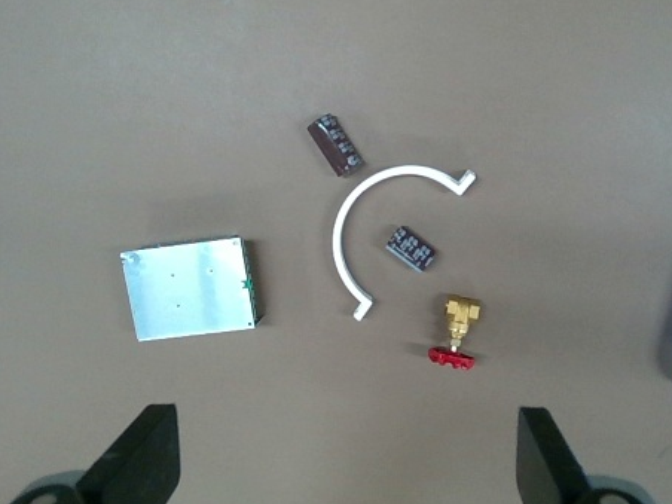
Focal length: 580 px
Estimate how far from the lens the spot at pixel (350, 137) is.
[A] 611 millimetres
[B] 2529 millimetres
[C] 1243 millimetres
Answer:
[A]
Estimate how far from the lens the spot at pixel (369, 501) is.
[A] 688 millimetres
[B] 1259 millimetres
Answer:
[A]
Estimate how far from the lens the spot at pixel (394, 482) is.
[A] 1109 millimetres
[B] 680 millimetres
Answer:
[B]
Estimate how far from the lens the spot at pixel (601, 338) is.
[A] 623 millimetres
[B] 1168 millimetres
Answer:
[A]
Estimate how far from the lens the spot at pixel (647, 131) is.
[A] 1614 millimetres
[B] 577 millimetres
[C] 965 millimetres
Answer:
[B]
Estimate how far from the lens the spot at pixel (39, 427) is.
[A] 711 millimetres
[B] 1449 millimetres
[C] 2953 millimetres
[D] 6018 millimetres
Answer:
[A]
